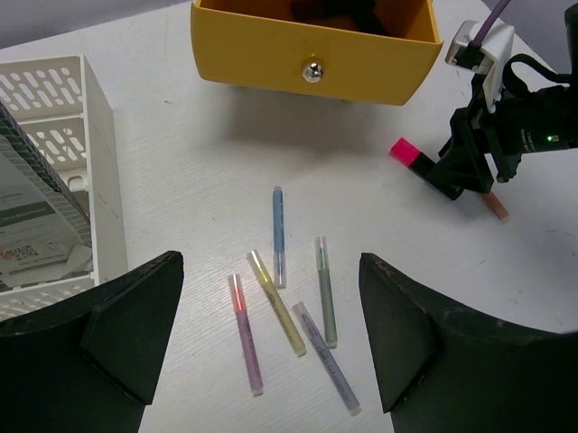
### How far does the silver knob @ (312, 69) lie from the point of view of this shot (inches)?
12.8 in.

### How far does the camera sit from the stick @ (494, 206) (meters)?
0.451 m.

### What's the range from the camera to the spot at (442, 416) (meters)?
0.074 m.

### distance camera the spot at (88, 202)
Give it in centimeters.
33.0 cm.

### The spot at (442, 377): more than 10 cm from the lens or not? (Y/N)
N.

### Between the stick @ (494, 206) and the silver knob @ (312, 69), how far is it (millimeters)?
300 mm.

